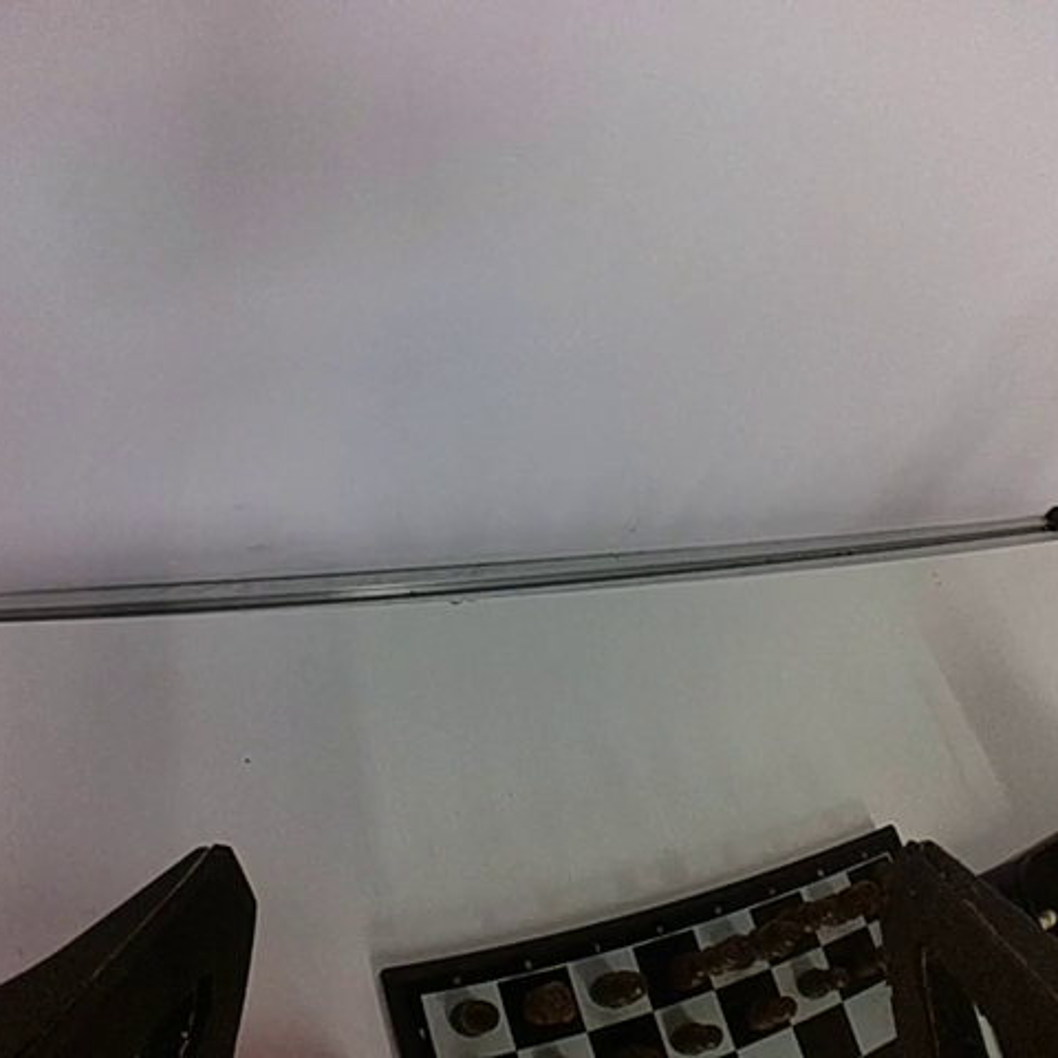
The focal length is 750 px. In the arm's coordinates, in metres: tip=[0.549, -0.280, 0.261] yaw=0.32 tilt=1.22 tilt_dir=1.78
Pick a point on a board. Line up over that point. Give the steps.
Board: pixel (847, 1023)
Where the gripper would land: (399, 1021)
Gap right in the image ≈ 0.212 m
Gap up in the image ≈ -0.004 m
Image right, in the arm's axes = (cos(yaw), sin(yaw)) = (cos(0.32), sin(0.32)) = (0.949, 0.315)
Image up, in the arm's axes = (-sin(yaw), cos(yaw)) = (-0.315, 0.949)
Move = gap right · image right + gap up · image up = 0.212 · (0.949, 0.315) + (-0.004) · (-0.315, 0.949) = (0.202, 0.063) m
New position = tip + move = (0.549, -0.280) + (0.202, 0.063) = (0.751, -0.217) m
Length of the move = √(0.202² + 0.063²) = 0.212 m
Already lined up (within 0.02 m)? 0.212 ≥ 0.02, so no
